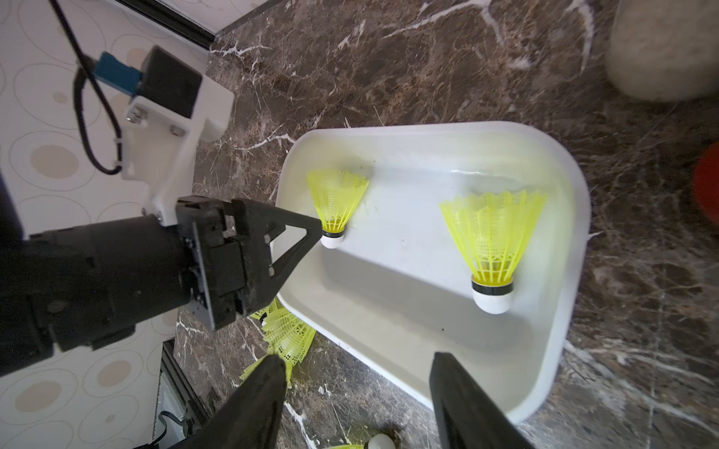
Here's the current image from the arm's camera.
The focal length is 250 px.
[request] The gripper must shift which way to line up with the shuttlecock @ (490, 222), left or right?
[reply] right
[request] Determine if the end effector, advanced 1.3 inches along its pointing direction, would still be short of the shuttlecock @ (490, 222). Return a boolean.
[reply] True
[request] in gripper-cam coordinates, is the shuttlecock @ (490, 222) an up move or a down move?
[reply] up
